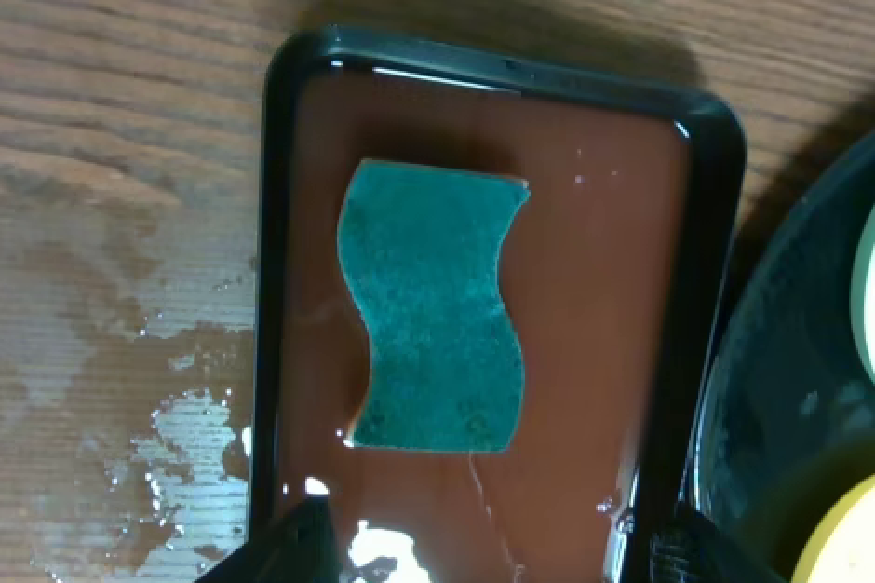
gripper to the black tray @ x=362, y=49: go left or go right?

left

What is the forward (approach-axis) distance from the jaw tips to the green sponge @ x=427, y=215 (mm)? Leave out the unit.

156

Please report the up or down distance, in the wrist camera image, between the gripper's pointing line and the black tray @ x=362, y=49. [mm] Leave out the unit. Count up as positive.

+63

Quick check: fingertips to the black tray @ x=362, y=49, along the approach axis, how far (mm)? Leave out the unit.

176

